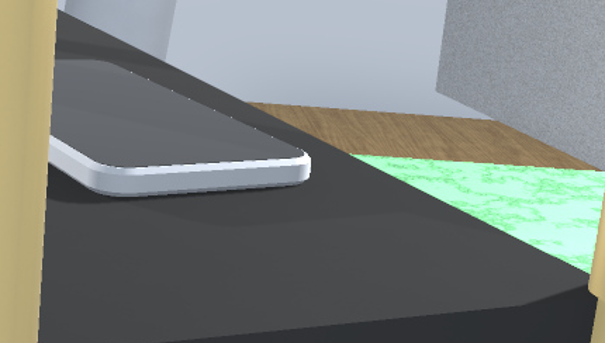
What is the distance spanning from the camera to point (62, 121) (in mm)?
400

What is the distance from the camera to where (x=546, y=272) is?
33.5 centimetres

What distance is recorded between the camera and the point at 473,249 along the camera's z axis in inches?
13.64

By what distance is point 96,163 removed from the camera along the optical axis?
0.358 meters
